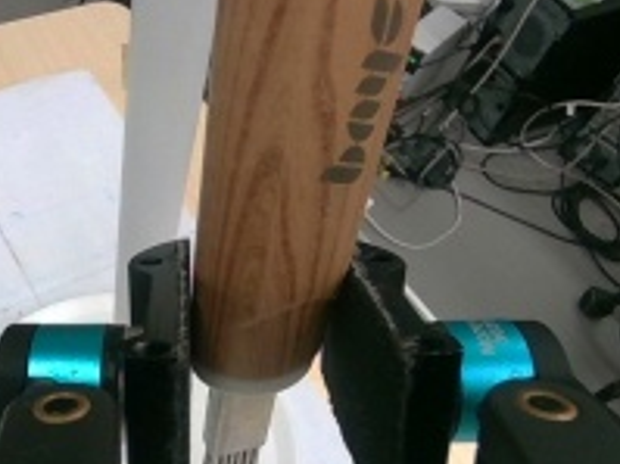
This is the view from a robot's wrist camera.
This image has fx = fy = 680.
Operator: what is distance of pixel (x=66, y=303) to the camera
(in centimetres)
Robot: Approximately 41.6 cm.
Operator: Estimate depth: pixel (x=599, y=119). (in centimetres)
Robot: I'd say 158.9 cm.
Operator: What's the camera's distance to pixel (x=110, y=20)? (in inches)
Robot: The camera is 25.2 in from pixel (x=110, y=20).
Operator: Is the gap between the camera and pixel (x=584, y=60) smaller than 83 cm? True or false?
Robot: False.
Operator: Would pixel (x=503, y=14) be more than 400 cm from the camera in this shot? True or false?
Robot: False.
